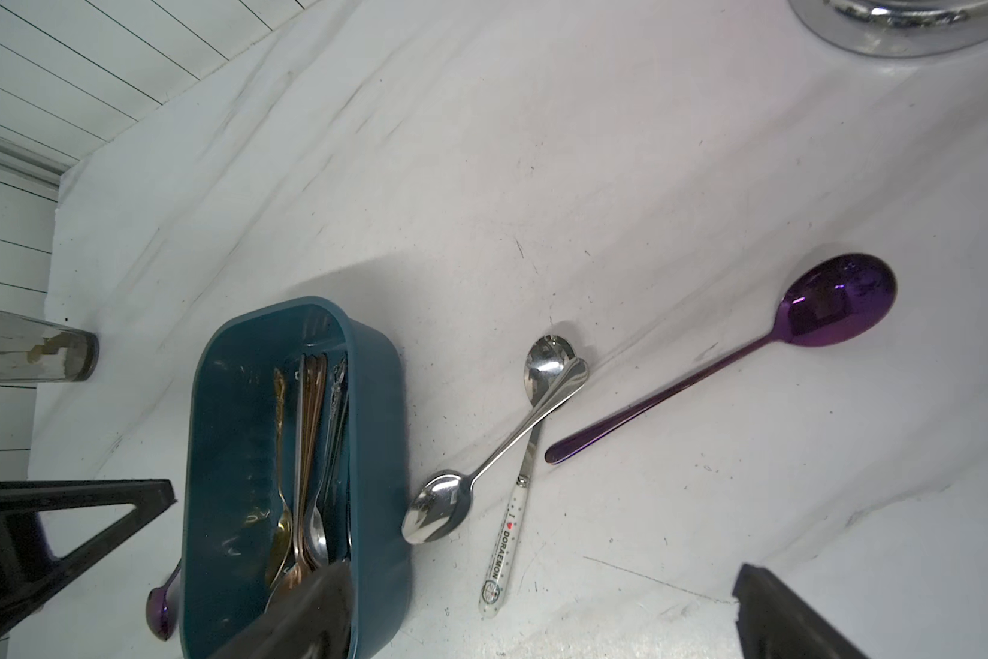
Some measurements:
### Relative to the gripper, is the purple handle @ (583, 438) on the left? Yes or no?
No

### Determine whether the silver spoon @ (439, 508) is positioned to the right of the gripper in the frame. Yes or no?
No

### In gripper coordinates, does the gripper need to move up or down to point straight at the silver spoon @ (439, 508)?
down

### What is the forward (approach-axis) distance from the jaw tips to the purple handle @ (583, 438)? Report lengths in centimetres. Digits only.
15.1

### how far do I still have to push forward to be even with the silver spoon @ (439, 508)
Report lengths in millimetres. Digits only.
139

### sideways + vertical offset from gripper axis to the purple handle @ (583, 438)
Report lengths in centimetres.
2.6 right, 7.2 down

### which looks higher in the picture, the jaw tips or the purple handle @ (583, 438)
The purple handle @ (583, 438)

